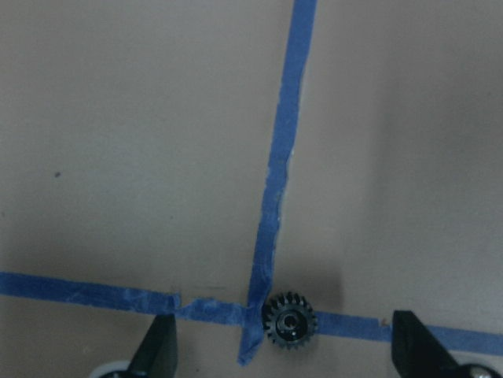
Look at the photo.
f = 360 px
**Let me know the depth of the bearing gear seen at (x=288, y=318). Use centimeters. Number only.**
15.7

**I'm about to grab the bearing gear seen at (x=288, y=318). How wide is it, in centimeters? Number only.**
2.2

